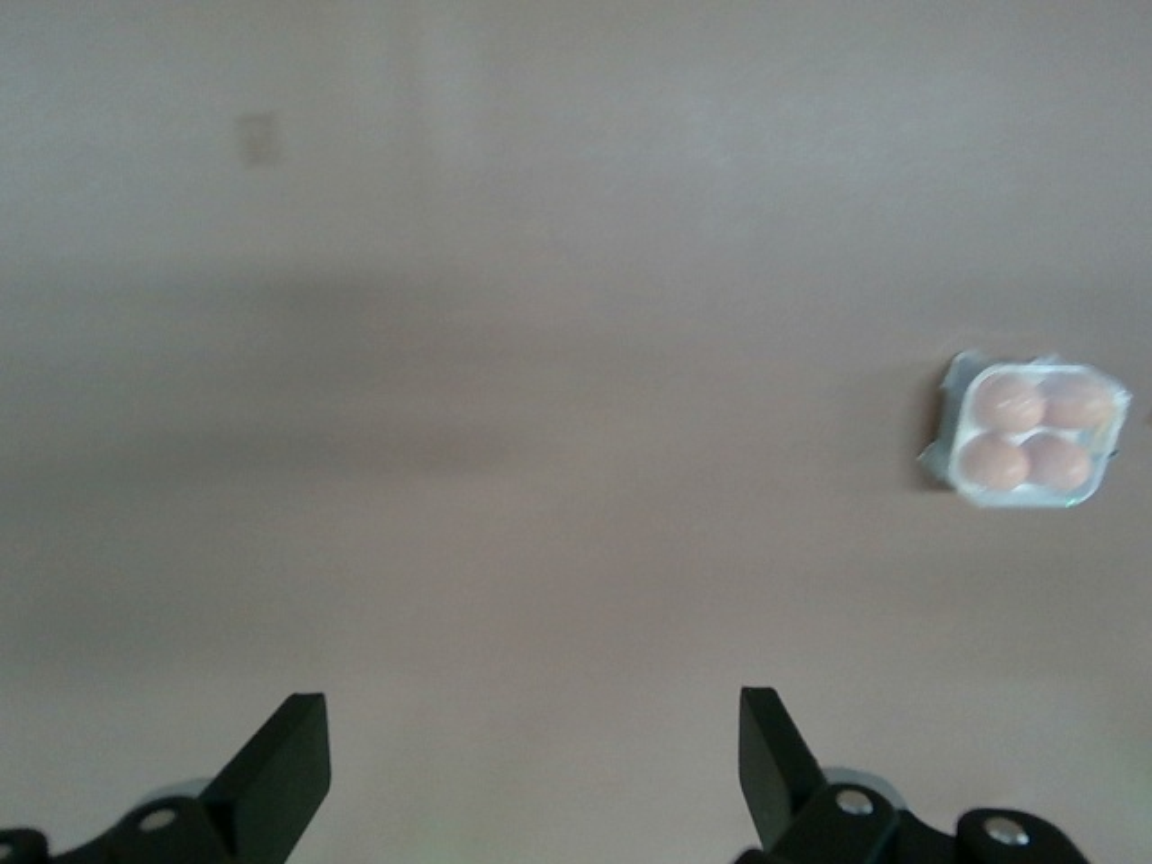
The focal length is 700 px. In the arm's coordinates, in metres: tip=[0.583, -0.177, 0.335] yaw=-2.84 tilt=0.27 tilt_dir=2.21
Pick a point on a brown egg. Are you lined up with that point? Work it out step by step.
Brown egg: at (1005, 400)
Spot straight below the gripper: (521, 364)
Offset right in the picture ~ 0.331 m
Offset up in the picture ~ -0.026 m
Picture right, in the arm's axes = (cos(yaw), sin(yaw)) = (cos(-2.84), sin(-2.84)) = (-0.955, -0.297)
Picture up, in the arm's axes = (-sin(yaw), cos(yaw)) = (0.297, -0.955)
Move = offset right * picture right + offset up * picture up = 0.331 * (-0.955, -0.297) + (-0.026) * (0.297, -0.955) = (-0.324, -0.073) m
Goal = tip + move = (0.583, -0.177) + (-0.324, -0.073) = (0.259, -0.250) m
Distance to move = sqrt((-0.324)**2 + (-0.073)**2) = 0.332 m
Lined up (within 0.02 m)? 0.332 >= 0.02, so no
